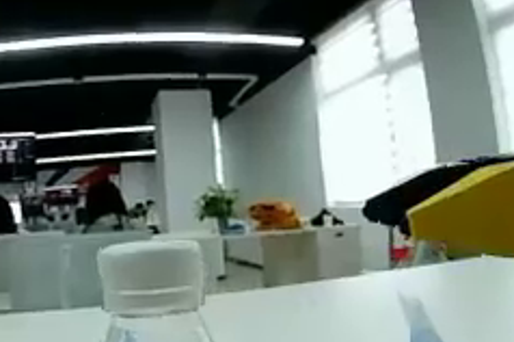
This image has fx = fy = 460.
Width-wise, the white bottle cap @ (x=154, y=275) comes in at 2 cm.
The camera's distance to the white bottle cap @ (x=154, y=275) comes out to 13 cm.
